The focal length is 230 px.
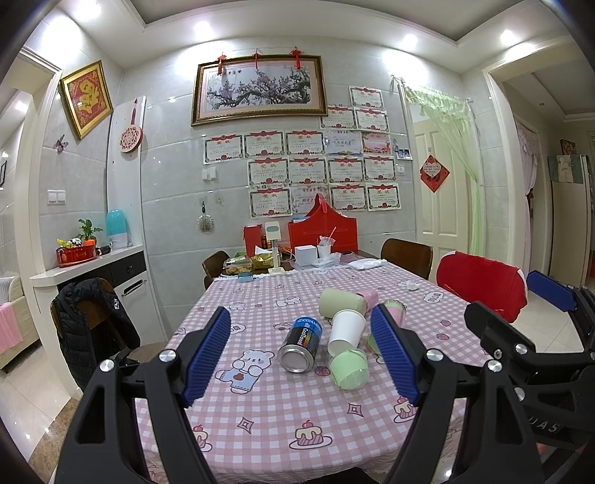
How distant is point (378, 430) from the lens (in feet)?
0.719

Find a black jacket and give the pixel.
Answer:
[76,335]

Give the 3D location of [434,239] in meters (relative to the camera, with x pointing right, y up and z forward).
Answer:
(1.525, 0.112, 2.282)

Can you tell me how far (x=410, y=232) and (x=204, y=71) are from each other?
2045mm

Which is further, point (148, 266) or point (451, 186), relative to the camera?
point (451, 186)

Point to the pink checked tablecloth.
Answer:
[282, 420]

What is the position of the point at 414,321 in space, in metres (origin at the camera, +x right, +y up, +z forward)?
(0.282, -0.178, 0.494)

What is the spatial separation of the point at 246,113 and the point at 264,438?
1.665 meters

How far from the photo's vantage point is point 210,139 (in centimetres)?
136.3

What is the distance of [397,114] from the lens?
4.910 ft

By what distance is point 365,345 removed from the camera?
1.419 ft

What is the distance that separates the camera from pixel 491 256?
174.3 centimetres

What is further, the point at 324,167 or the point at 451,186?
the point at 451,186

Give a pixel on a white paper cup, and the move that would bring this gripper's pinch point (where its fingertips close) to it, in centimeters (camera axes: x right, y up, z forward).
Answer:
(347, 331), offset (8.9, -12.0, 27.3)

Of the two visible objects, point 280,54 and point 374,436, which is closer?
point 374,436

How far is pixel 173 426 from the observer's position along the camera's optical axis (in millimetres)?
41

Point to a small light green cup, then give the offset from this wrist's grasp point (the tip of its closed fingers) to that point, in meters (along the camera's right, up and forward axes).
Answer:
(349,368), offset (0.075, -0.142, 0.173)

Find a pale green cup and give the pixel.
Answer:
(341, 302)

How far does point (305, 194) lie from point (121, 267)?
130.5 cm

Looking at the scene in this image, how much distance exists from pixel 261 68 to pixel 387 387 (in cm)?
190.3

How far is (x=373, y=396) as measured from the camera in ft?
0.943

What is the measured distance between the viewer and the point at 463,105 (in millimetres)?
1543
